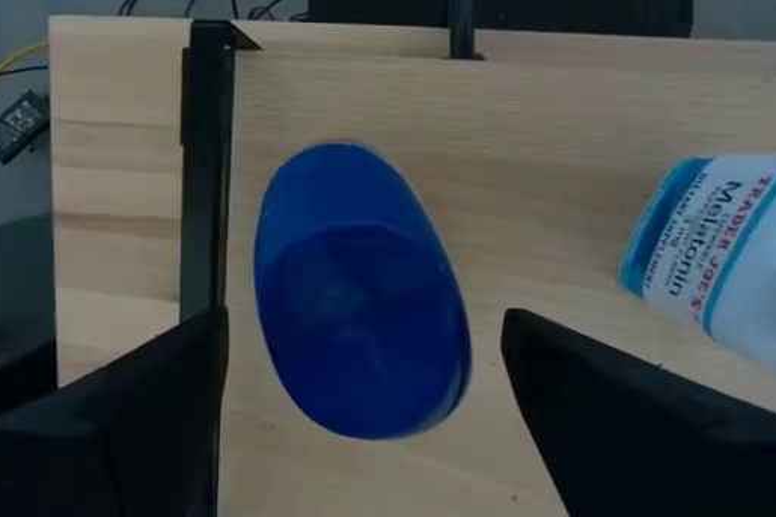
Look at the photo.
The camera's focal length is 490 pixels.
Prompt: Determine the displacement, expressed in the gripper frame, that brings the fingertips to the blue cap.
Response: 0.005 meters to the left, then 0.014 meters up, then 0.014 meters back

